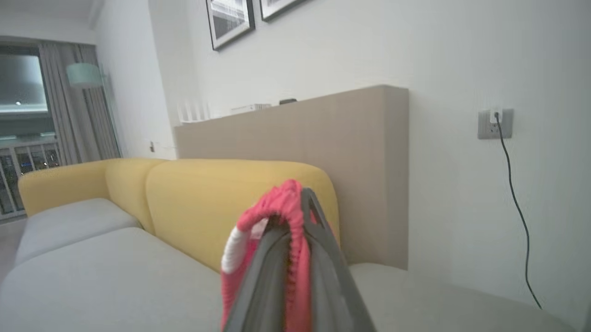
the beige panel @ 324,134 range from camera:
80.2 centimeters
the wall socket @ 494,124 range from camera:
68.0 centimeters
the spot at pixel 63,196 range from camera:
177.8 centimeters
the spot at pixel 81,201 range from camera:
176.9 centimeters
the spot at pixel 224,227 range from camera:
75.2 centimeters
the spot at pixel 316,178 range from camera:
61.1 centimeters
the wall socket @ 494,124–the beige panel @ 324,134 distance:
53.4 centimeters
